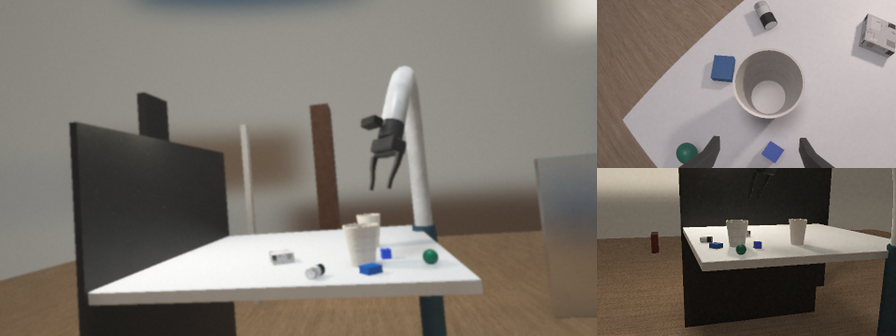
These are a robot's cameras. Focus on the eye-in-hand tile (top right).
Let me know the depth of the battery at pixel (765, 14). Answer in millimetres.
Somewhere near 363 millimetres.
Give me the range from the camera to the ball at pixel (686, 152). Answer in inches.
12.0 inches.
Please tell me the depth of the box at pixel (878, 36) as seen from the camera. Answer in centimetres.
That's 33.1 centimetres.
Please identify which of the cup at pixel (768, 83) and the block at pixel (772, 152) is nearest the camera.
It's the block.
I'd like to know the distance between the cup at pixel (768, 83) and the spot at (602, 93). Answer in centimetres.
Best guess: 116.1 centimetres.
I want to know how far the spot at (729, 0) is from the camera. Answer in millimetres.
Depth: 1159 millimetres.
